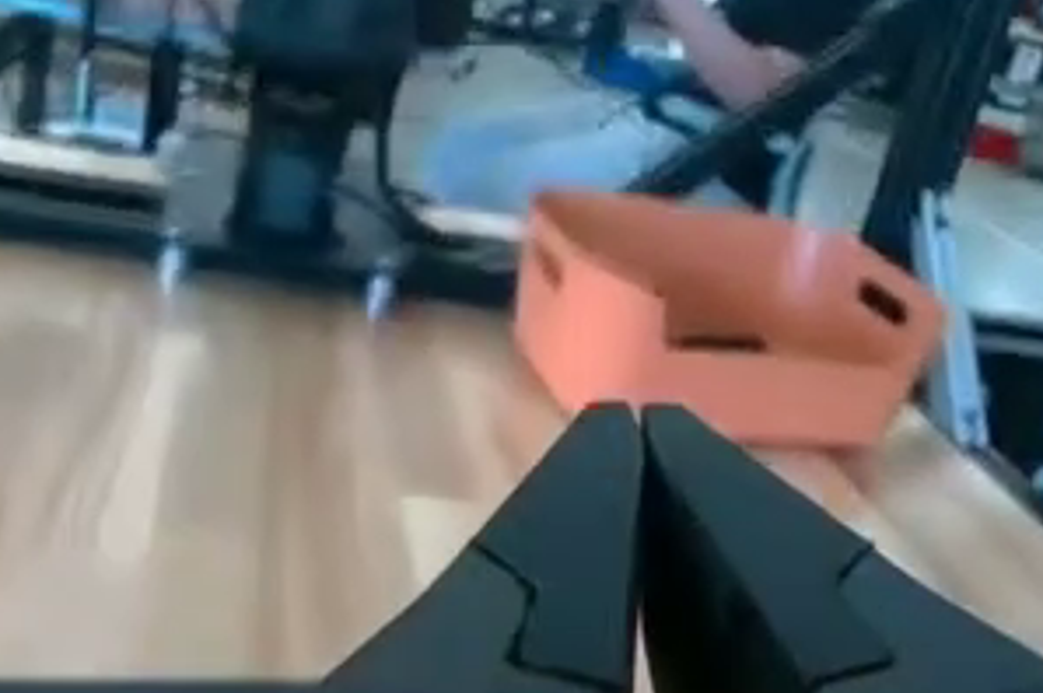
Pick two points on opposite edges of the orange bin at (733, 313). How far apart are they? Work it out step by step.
Physical span ≈ 20.3 cm
Opposite edges: (518, 281), (926, 365)
Span in pixels = sqrt((926 - 518)^2 + (365 - 281)^2) = 417 px
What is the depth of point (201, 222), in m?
0.598
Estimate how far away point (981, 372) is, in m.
0.723
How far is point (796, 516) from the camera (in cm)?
8.0
